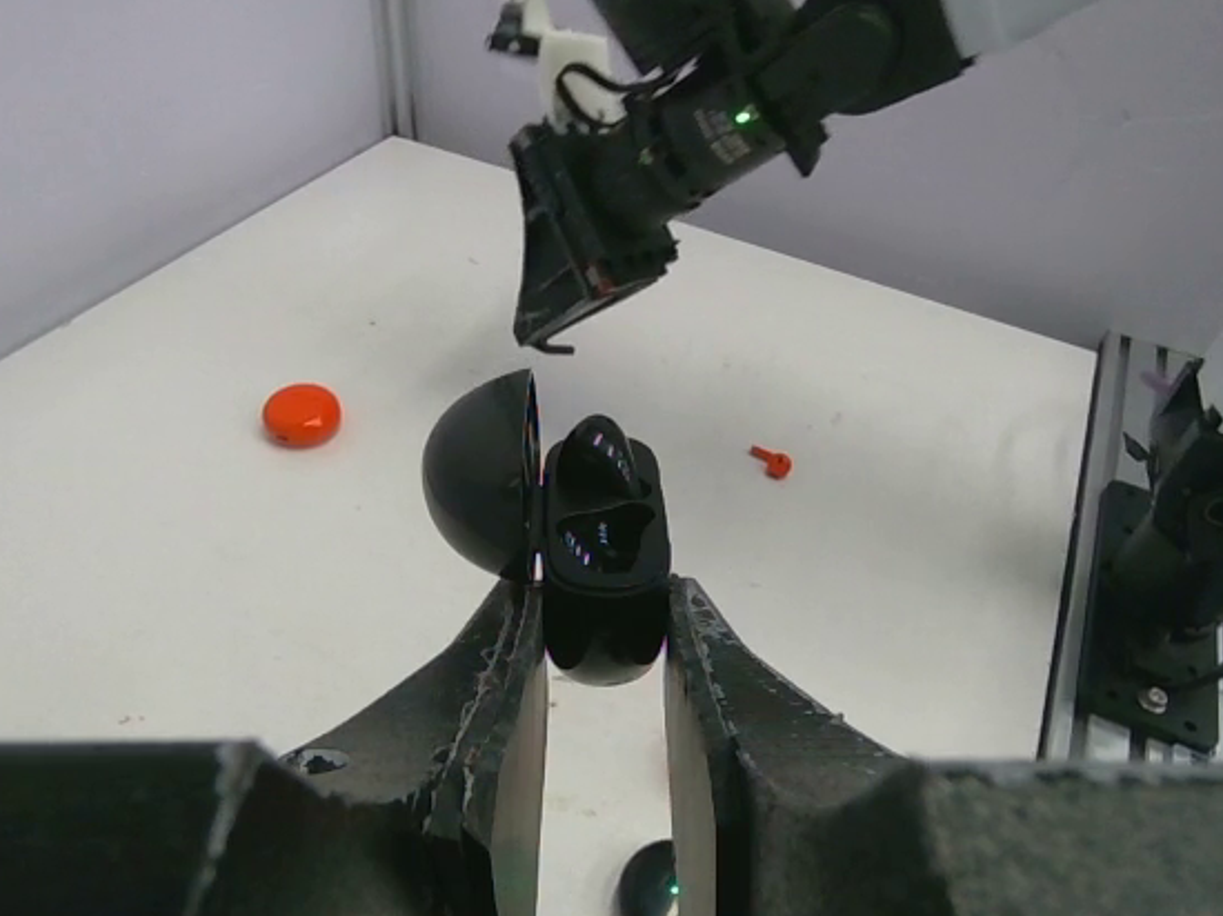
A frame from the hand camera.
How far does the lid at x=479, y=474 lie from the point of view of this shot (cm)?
around 13.0 cm
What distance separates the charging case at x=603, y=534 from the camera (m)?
around 0.134 m
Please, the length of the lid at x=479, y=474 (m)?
around 0.030 m
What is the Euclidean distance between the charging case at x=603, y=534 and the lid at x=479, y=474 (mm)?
around 21 mm
